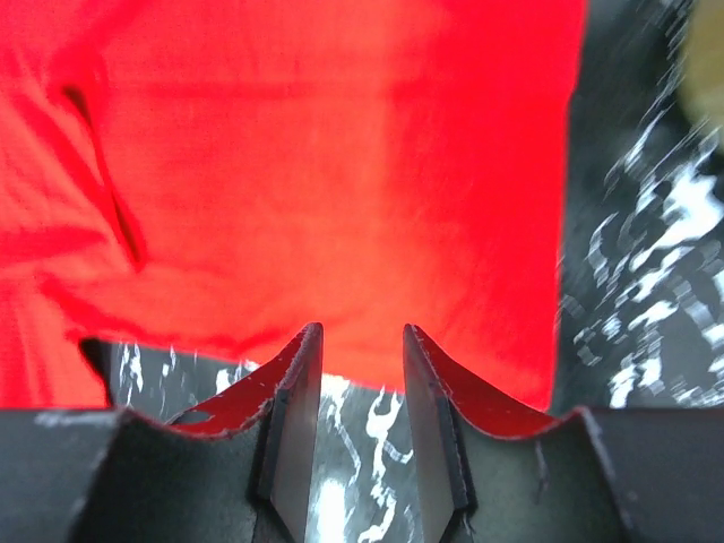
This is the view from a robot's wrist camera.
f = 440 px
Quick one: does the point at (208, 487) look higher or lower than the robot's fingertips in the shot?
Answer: lower
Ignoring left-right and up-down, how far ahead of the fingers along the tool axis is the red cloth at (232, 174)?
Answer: 17.8 cm
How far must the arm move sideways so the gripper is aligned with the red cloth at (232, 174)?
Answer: 9.3 cm to the left
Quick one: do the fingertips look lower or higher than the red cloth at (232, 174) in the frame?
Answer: lower
